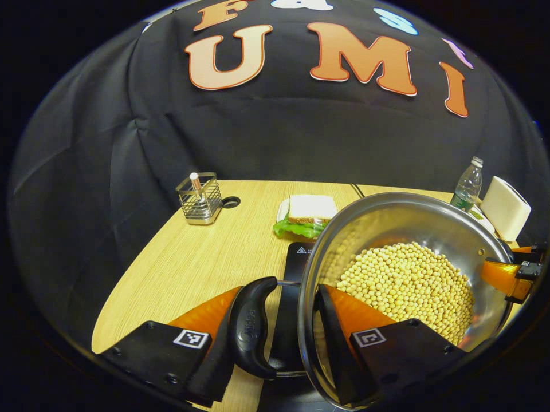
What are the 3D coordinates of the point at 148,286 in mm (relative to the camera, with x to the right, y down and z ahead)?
(-251, 181, 264)

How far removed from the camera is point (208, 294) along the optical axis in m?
0.266

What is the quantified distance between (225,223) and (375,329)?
42.3 centimetres

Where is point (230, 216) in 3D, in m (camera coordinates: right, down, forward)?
(-0.119, 0.032, 0.471)

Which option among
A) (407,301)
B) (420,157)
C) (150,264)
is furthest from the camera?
(420,157)

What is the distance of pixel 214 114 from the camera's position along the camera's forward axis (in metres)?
0.531

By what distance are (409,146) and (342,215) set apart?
572mm

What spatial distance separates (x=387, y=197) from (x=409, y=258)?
0.327ft

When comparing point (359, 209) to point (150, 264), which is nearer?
point (359, 209)

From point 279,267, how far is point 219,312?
9.20 inches

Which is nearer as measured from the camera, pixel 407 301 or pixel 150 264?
pixel 407 301

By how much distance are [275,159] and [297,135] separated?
0.127 meters

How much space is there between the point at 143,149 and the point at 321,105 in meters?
0.653

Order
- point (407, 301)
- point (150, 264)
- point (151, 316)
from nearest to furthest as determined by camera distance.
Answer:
point (407, 301), point (151, 316), point (150, 264)

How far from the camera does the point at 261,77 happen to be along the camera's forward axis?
42.6cm

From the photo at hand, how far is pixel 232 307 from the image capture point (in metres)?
0.101

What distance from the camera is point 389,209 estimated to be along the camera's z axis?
18.3cm

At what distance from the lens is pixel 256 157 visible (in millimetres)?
636

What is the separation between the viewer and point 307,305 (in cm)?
10.0

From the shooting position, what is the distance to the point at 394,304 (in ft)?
0.448

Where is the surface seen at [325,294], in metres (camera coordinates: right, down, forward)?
(0.036, 0.074, 0.116)

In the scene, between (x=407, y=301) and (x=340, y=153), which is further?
(x=340, y=153)

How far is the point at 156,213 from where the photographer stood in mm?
633
